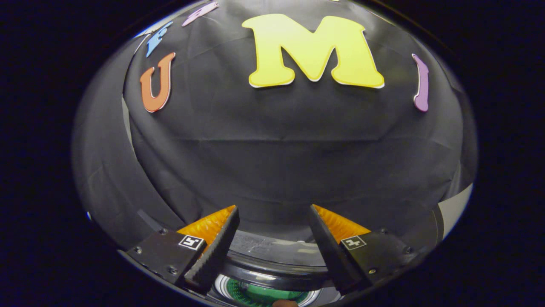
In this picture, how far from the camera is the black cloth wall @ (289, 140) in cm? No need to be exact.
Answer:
33
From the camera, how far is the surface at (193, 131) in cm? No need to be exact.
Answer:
36
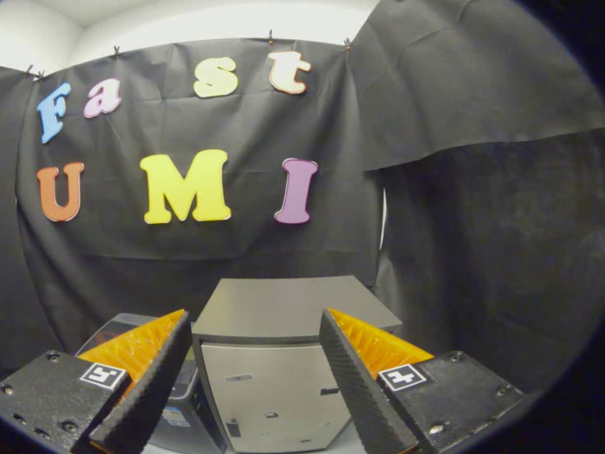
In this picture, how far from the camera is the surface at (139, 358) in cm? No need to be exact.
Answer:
7
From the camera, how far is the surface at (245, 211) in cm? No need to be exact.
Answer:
58
